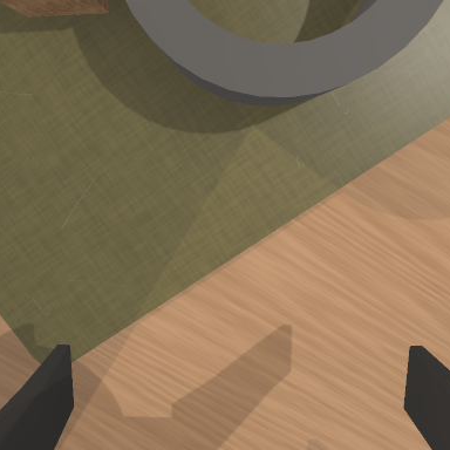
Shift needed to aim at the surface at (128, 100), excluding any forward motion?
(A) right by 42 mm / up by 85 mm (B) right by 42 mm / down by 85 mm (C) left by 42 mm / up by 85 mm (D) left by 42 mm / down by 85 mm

(C)

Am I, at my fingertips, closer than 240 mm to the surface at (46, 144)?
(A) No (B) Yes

(B)

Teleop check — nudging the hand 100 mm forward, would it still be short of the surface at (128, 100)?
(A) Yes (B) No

(B)

